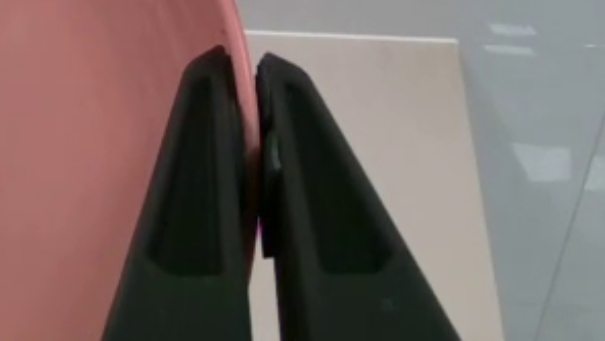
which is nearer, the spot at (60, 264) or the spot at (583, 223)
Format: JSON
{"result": "spot at (60, 264)"}
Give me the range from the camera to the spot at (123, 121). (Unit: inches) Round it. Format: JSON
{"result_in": 6}
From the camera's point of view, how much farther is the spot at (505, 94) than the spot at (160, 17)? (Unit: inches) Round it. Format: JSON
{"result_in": 25}
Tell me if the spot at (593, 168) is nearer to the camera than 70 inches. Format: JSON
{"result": true}
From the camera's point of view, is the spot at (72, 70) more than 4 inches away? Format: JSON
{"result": true}
